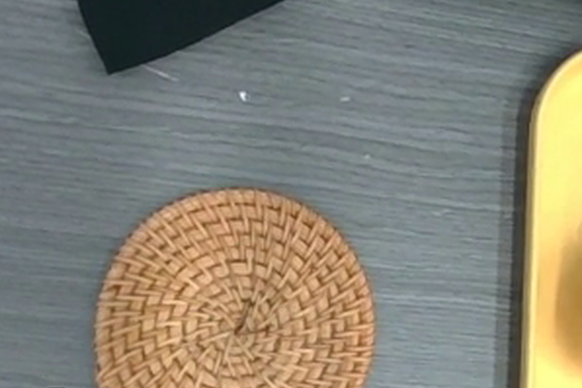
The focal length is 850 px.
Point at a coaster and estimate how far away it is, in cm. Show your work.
Location: (237, 293)
Opposite edges: (96, 331), (374, 331)
Span in the image = 374 - 96 = 278 px
Actual span ≈ 9.6 cm
Distance from the camera = focal length * actual span / span in the image = 850 * 9.6 / 278 = 29.4 cm
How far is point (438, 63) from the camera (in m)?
0.31
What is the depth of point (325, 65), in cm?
30.2
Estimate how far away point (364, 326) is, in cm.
30.2
